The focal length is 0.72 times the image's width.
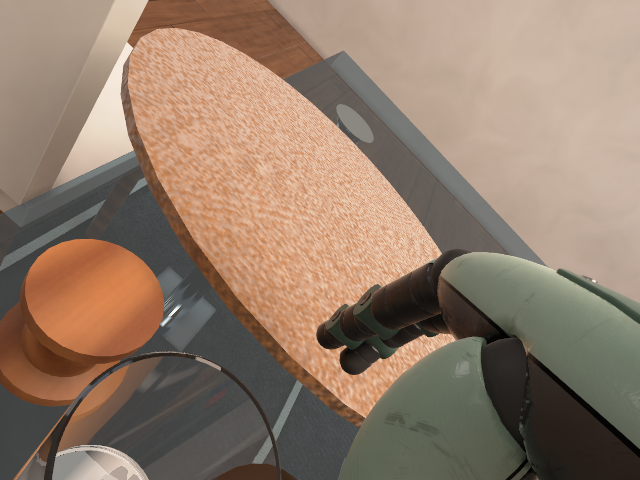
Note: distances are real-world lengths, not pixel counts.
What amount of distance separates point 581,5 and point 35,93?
285.4 centimetres

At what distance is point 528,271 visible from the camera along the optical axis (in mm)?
90

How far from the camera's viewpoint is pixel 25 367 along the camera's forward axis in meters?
0.22

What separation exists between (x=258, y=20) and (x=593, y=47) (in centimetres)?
189.2

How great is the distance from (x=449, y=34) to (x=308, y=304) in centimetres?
289.3

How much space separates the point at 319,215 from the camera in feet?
1.20

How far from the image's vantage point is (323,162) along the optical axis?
46.0 cm

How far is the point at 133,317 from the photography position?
0.702ft

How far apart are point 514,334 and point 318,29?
3.21 metres

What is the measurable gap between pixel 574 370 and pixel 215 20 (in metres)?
2.60

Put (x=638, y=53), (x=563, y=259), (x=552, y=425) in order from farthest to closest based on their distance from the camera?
(x=563, y=259), (x=638, y=53), (x=552, y=425)

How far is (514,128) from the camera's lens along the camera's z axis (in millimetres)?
2886

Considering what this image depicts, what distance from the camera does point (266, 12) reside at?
2.86 metres

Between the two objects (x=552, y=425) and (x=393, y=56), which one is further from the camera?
(x=393, y=56)

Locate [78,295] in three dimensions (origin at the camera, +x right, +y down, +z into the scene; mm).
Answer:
(-106, 24, 203)

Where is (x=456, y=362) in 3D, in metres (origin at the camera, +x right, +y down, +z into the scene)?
(0.022, 0.020, 0.075)

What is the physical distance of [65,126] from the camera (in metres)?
0.52

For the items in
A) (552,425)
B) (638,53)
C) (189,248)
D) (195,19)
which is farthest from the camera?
(638,53)

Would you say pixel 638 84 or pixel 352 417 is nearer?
pixel 352 417

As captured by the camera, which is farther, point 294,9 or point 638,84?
point 294,9

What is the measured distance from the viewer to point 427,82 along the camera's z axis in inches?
114.96

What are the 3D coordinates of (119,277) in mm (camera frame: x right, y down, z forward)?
(-96, 18, 221)

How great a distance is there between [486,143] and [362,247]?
112.56 inches
